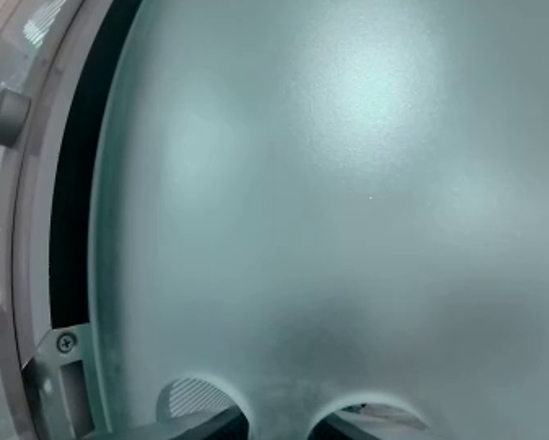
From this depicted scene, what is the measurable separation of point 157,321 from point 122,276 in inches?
1.22

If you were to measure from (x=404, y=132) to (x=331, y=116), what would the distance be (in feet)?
0.145

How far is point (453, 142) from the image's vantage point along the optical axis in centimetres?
11.7

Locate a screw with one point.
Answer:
(65, 344)

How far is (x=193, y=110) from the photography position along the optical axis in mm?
137

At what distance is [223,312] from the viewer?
11.6 cm

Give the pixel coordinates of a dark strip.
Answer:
(70, 189)

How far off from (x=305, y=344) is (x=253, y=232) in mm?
59

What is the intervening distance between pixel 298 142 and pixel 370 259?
6.2cm

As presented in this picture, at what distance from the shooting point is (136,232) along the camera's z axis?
0.128 metres

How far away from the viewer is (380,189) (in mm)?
117

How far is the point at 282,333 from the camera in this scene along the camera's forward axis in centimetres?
10.8

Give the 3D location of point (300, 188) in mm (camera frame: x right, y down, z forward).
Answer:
(11, -14, 106)

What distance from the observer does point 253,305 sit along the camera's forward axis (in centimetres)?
11.4

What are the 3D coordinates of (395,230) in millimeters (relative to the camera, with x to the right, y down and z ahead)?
(58, 3, 112)

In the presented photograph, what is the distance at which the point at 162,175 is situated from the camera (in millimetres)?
131
